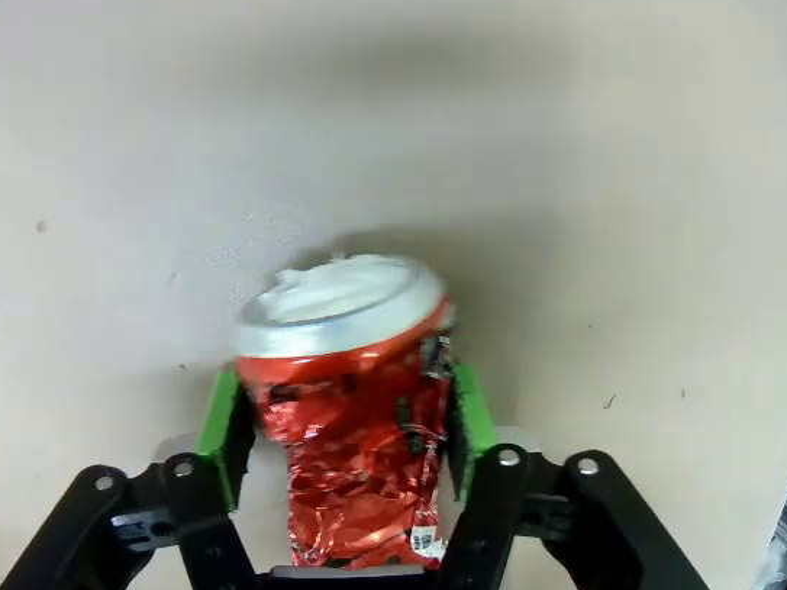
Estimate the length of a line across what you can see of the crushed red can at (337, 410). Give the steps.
True span ~ 4.5 cm
Opposite edges: (257, 407), (443, 415)
Span in pixels = sqrt((443 - 257)**2 + (415 - 407)**2) = 186 px
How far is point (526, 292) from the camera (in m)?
0.153
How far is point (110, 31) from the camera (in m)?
0.139
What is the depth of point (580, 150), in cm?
14.6
